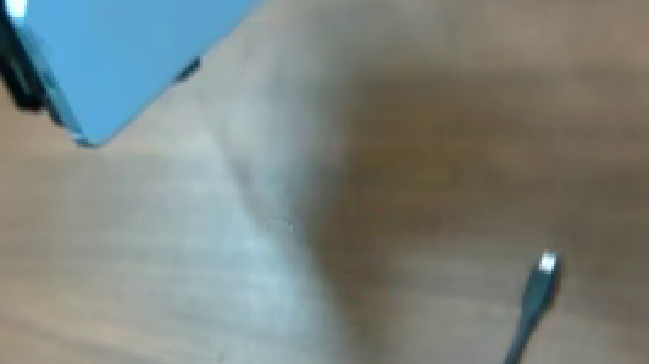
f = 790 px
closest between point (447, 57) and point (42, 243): point (447, 57)
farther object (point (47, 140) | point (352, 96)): point (47, 140)
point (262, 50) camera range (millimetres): 593
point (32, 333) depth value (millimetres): 625
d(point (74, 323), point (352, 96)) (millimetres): 278
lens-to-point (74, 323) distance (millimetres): 604
